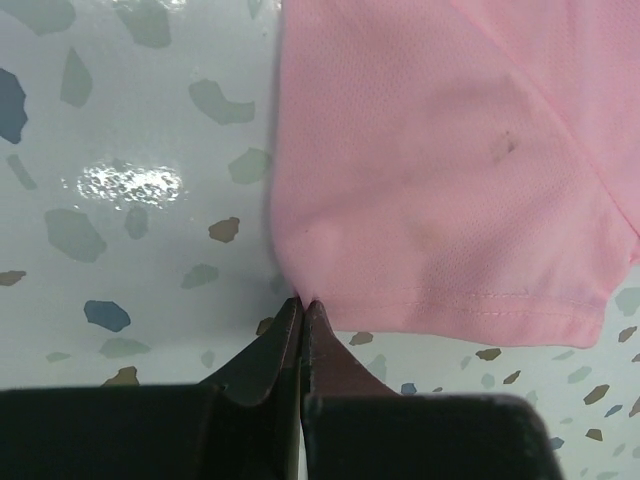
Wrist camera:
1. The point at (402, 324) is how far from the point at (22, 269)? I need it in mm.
138
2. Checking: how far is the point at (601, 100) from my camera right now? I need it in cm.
13.9
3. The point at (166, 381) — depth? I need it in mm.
155
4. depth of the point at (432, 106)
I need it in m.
0.127
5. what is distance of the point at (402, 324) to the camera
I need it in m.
0.163
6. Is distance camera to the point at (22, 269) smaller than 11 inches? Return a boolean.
True
